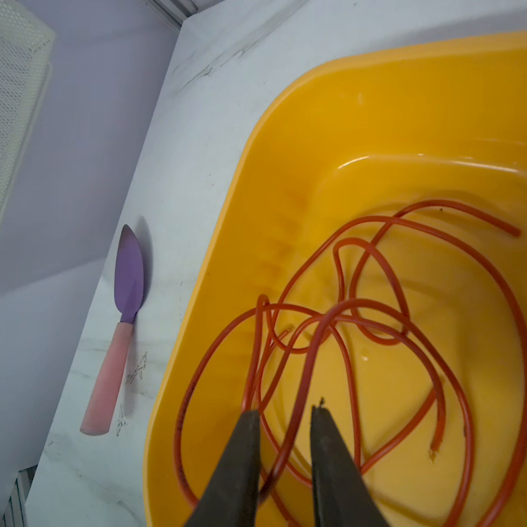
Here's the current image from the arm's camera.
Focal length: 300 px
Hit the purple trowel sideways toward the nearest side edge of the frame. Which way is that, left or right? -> left
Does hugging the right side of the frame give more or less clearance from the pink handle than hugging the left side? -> more
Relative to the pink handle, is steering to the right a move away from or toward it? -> away from
